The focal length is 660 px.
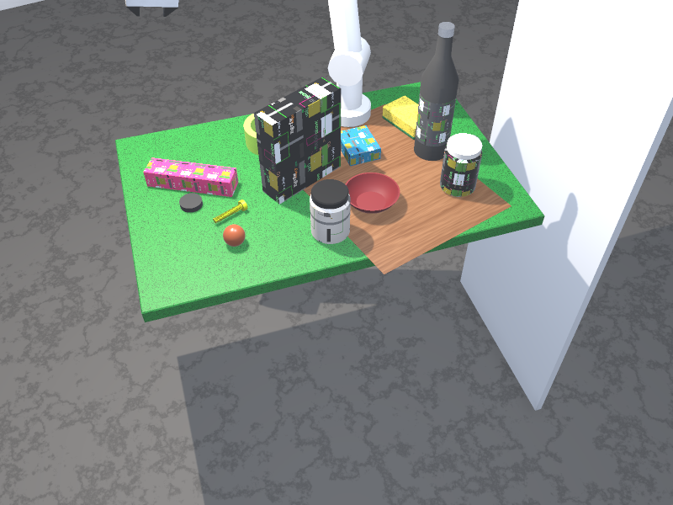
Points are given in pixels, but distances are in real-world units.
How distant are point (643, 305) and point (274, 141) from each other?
1632 mm

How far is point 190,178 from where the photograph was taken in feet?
4.498

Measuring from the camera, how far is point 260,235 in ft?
4.313

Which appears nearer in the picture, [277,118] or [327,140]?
[277,118]

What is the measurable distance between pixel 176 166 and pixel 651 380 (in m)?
1.623

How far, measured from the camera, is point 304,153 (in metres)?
1.338

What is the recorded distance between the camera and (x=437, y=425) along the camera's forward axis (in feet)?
6.577

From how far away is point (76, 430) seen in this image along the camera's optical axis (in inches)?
78.65

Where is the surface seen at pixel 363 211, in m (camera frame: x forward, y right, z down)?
(1.325, 0.054, -0.081)

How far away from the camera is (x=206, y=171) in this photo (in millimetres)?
1382

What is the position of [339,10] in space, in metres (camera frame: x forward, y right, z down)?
(1.357, 0.006, -0.494)

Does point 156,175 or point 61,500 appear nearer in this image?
point 156,175

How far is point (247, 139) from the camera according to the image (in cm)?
147.0

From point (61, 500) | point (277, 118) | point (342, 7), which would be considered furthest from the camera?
point (61, 500)

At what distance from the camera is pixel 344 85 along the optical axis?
147.1 centimetres

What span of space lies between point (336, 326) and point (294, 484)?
56.3cm

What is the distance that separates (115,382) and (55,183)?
1.051 meters

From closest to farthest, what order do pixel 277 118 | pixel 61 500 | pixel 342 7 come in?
pixel 277 118
pixel 342 7
pixel 61 500

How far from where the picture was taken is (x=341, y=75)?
145.4 centimetres

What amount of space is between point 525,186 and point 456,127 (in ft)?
1.133

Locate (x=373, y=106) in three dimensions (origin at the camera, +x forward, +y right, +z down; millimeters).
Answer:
(1602, 90, -352)

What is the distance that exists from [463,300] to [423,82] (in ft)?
3.741
